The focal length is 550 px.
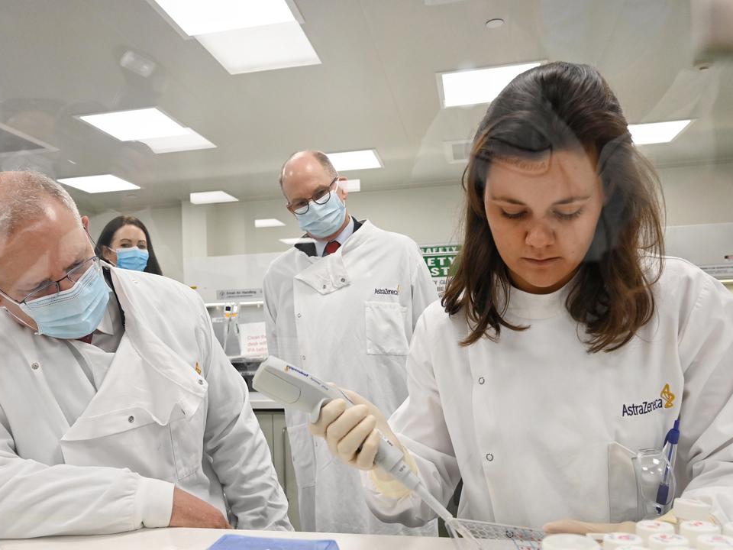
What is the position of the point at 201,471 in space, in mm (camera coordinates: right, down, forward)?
(-398, 472, 1305)

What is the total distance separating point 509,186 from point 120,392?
0.92 m

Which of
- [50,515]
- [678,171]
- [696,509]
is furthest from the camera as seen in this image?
[678,171]

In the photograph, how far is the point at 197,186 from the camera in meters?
1.51

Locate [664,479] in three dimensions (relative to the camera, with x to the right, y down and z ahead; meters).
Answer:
(0.49, 0.34, 0.96)

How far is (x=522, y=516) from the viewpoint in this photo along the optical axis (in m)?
0.97

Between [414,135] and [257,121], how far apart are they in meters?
0.41

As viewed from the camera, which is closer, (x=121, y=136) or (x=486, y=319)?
(x=486, y=319)

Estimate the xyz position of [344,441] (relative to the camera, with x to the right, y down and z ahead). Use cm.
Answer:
(-4, 26, 87)

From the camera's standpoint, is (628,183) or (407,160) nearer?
(628,183)

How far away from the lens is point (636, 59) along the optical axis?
1281 mm

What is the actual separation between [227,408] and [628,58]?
49.5 inches

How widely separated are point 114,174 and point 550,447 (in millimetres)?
1292

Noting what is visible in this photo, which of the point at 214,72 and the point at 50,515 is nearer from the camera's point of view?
the point at 50,515

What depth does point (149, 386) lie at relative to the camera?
48.3 inches

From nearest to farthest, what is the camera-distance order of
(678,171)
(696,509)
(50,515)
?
(696,509), (50,515), (678,171)

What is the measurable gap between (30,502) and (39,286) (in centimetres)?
44

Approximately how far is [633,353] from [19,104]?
1.58 m

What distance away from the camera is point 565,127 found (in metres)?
0.95

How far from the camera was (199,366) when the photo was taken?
1.38m

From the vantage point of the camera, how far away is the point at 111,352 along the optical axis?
4.16ft

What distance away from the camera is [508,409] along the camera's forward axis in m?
1.00

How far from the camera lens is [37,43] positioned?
1.37 meters
